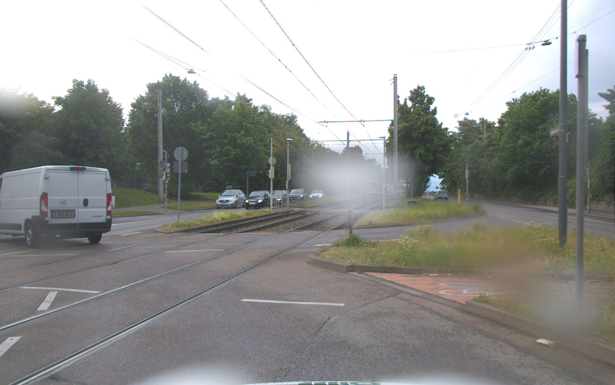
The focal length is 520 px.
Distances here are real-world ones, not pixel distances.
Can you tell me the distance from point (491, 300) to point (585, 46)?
2982 millimetres

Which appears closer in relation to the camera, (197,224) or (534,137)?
(197,224)

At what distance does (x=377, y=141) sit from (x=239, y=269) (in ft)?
117

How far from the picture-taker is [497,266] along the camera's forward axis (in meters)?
9.35

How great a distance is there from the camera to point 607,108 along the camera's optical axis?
3680 centimetres

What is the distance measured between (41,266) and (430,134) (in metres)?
46.9

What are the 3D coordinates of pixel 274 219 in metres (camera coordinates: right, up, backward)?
(-2.24, -1.69, -30.31)

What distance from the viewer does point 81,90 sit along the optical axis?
137 ft

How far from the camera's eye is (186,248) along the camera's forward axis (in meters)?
14.6

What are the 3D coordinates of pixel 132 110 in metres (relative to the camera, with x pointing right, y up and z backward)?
(-20.68, 8.64, -59.34)

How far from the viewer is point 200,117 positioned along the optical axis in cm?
5648

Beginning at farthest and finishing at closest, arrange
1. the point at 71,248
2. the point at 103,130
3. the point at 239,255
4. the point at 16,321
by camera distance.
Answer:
the point at 103,130
the point at 71,248
the point at 239,255
the point at 16,321

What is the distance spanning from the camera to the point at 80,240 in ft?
49.5

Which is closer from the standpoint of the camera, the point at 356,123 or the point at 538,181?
the point at 356,123

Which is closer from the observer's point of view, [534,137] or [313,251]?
[313,251]

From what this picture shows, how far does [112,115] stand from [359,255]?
138 ft

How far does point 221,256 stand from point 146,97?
5252cm

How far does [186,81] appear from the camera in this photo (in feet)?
189

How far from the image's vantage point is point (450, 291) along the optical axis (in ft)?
25.2

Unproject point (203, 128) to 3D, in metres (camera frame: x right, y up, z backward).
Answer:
(-11.42, 6.05, -54.38)

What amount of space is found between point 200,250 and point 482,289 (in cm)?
832

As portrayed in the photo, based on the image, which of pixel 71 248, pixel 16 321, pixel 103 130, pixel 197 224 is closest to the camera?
pixel 16 321

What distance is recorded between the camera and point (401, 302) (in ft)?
23.4
